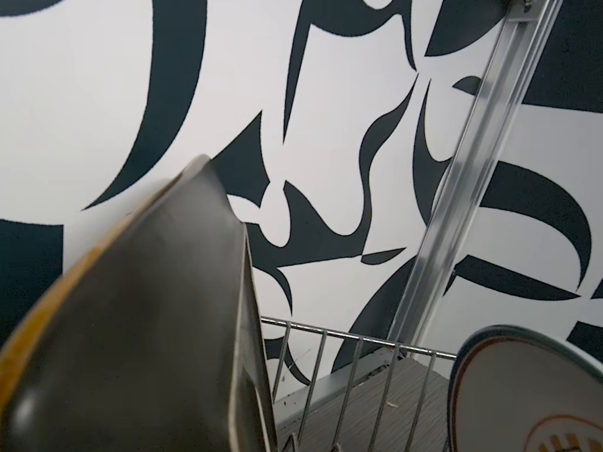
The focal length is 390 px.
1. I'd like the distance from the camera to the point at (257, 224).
It's about 30.7 cm away.
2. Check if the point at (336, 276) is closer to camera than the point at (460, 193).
yes
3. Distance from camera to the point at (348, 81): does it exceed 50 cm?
no
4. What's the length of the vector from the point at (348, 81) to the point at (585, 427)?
Roughly 25.0 cm in a straight line.
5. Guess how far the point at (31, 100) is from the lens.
Roughly 15.5 cm from the viewpoint.
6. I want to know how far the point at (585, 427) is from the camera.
Close to 19.5 cm.
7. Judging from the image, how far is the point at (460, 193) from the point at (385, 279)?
13.0 cm or so.
